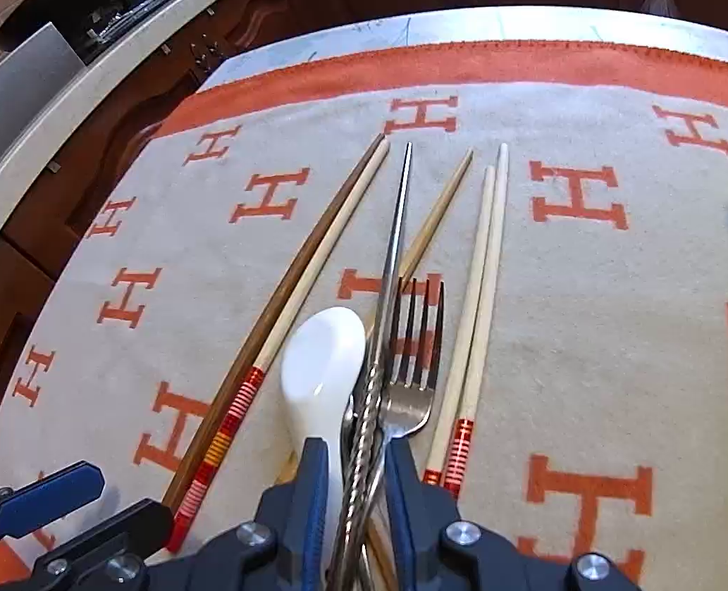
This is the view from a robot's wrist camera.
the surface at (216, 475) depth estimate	16 cm.
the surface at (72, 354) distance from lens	24 cm.
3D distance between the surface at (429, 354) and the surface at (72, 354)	24 cm.
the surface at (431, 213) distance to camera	20 cm.
